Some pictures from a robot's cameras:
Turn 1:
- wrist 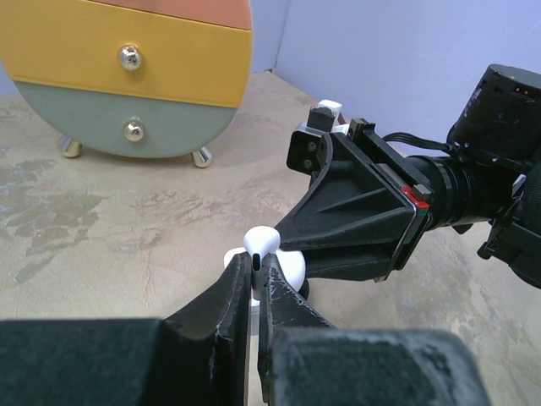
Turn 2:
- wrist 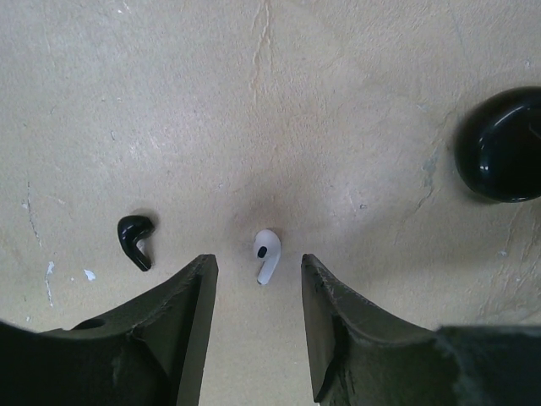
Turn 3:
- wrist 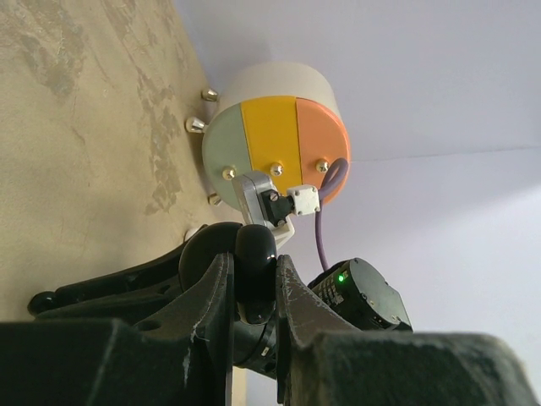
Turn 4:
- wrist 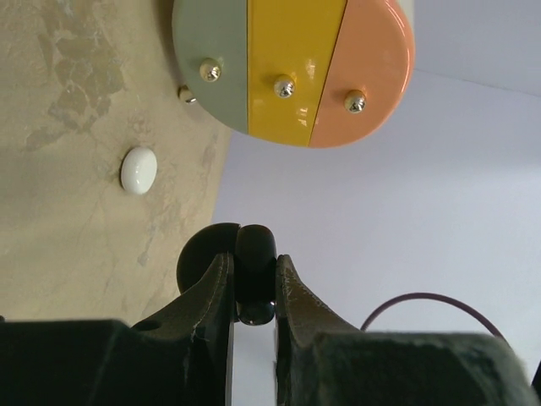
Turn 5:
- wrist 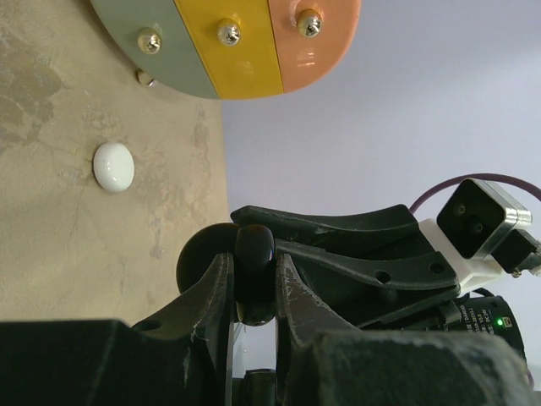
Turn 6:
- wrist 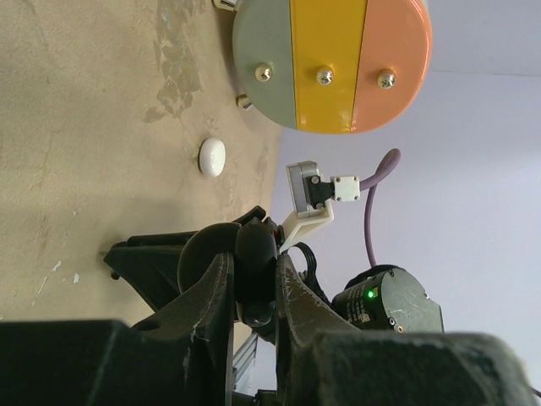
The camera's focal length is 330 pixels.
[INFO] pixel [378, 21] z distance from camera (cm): 34.2
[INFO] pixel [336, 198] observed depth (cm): 23.5
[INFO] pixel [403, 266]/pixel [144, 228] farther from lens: pixel [403, 266]
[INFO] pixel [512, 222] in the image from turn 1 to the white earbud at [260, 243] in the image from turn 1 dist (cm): 18.7
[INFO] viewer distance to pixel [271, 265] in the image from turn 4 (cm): 12.8
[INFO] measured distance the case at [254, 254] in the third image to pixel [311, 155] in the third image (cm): 40.4
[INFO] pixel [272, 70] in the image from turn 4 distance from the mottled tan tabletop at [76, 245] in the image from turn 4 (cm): 24.2
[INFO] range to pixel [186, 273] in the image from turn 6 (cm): 16.2
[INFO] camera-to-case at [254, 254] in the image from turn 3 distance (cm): 13.4
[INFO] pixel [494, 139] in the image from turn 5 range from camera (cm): 71.3
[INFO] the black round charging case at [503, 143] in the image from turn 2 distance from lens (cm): 13.4
